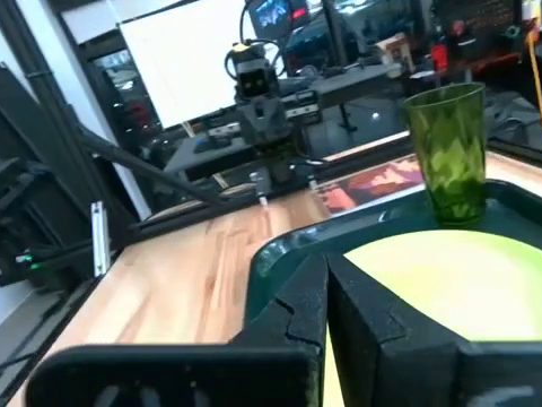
[INFO] camera range to point (324,296): 3.0 inches
[INFO] larger camera distance point (486,329) or point (258,325): point (486,329)
[INFO] depth at point (224,266): 21.7 inches
